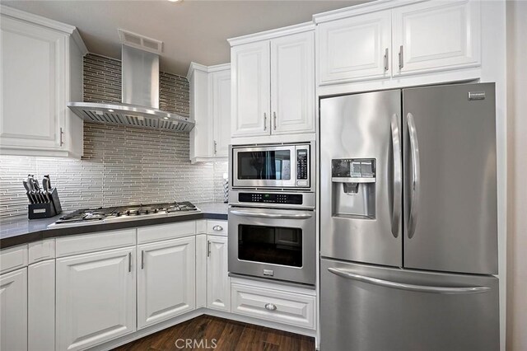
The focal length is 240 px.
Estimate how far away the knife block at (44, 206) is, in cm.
182.8
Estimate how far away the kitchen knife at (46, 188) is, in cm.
189.6
